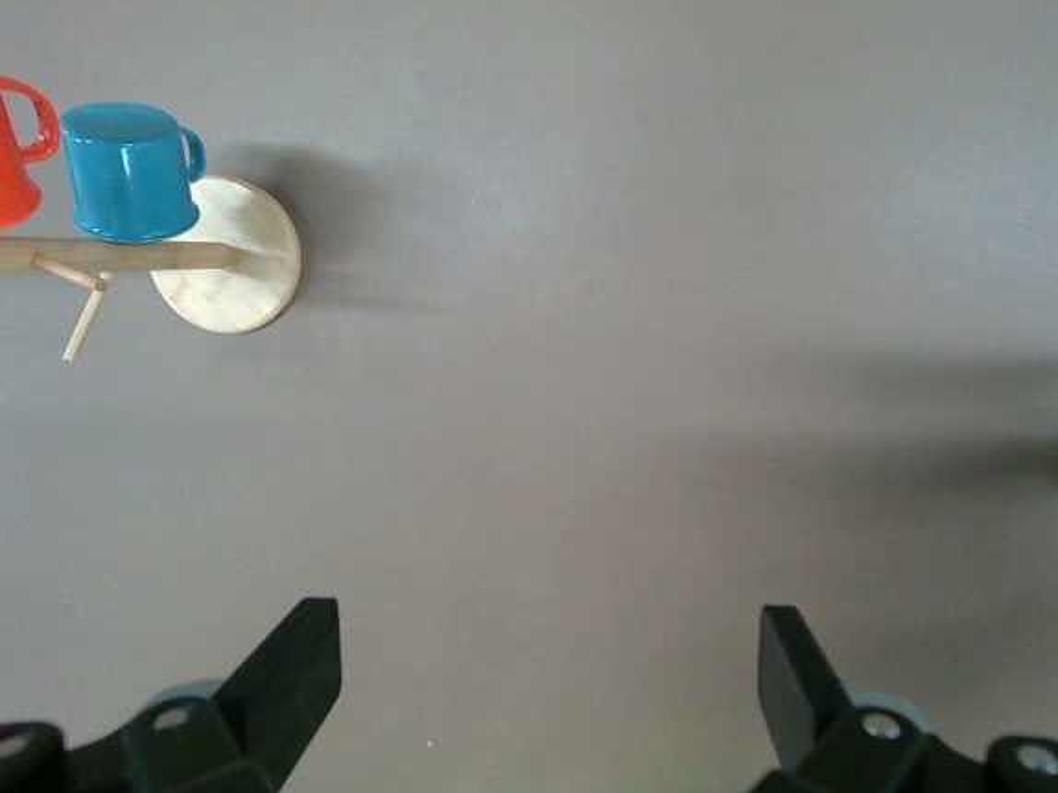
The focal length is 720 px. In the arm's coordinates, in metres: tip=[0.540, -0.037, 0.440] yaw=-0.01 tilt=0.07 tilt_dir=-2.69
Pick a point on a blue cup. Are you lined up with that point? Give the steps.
Blue cup: at (129, 165)
Spot straight below the gripper: (616, 385)
Gap right in the picture ≈ -0.295 m
Gap up in the picture ≈ 0.163 m
Picture right, in the arm's axes = (cos(yaw), sin(yaw)) = (cos(-0.01), sin(-0.01)) = (1.000, -0.010)
Picture up, in the arm's axes = (-sin(yaw), cos(yaw)) = (0.010, 1.000)
Move = gap right × picture right + gap up × picture up = -0.295 × (1.000, -0.010) + 0.163 × (0.010, 1.000) = (-0.293, 0.166) m
Target = tip + move = (0.540, -0.037) + (-0.293, 0.166) = (0.247, 0.129) m
Distance to move = √((-0.293)² + 0.166²) = 0.337 m
Lined up (within 0.02 m)? 0.337 ≥ 0.02, so no
